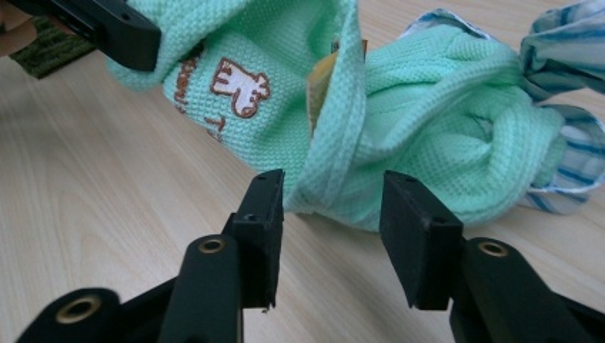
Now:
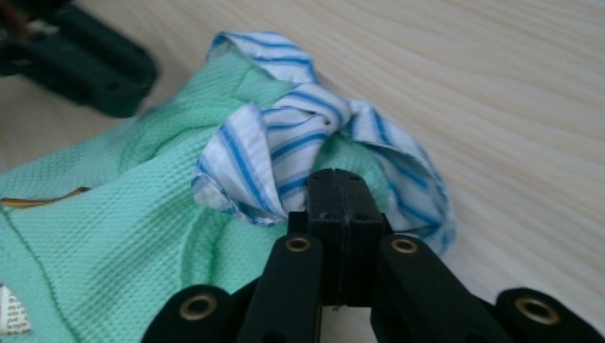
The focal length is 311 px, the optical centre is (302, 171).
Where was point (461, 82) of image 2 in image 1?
[505, 36]
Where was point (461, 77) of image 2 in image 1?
[504, 33]
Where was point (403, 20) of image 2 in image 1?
out of view
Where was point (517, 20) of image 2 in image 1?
out of view
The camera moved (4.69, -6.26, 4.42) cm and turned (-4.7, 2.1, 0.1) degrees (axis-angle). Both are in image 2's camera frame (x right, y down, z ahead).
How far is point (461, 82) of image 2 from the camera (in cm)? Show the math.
Same point in image 1: (505, 36)
Lens distortion: small
With the camera's turn undone = (505, 36) rotated by (4.7, -2.1, -0.1) degrees = (496, 8)
Disparity in y = 8 - 82 = -74 px
Pixels from centre = 8 - 171 = -163 px
Depth = (focal length · move down - pixels from centre · move ahead) / disparity = (311 · (-6.26) - (-163) · 4.42) / (-74) = (-1946.86 - (-720.46)) / (-74) = -1226.4 / (-74) = 16.6 cm
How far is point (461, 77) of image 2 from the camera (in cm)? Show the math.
Same point in image 1: (504, 33)
Lens distortion: small
With the camera's turn undone = (504, 33) rotated by (4.7, -2.1, -0.1) degrees = (496, 5)
Disparity in y = 5 - 77 = -72 px
Pixels from centre = 5 - 171 = -166 px
Depth = (focal length · move down - pixels from centre · move ahead) / disparity = (311 · (-6.26) - (-166) · 4.42) / (-72) = (-1946.86 - (-733.72)) / (-72) = -1213.14 / (-72) = 16.8 cm
